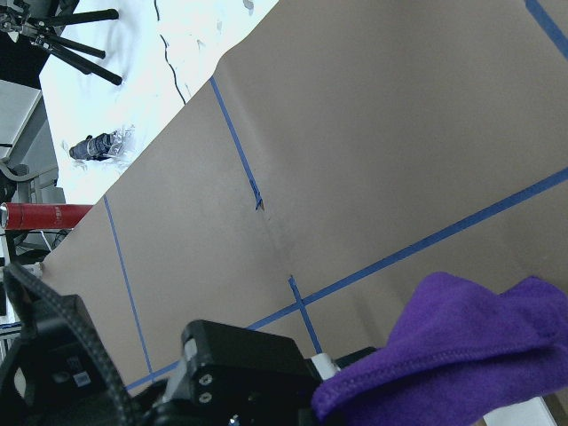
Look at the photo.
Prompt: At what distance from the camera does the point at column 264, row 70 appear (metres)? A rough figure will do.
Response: Depth: 0.61 m.

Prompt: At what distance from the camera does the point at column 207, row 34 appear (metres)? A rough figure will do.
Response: Depth: 0.85 m.

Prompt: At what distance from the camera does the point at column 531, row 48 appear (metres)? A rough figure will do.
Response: Depth: 0.39 m.

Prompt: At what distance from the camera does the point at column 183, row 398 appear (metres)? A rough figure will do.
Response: Depth: 0.18 m.

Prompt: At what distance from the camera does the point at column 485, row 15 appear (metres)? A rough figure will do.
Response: Depth: 0.42 m.

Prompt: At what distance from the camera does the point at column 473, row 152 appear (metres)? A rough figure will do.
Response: Depth: 0.43 m.

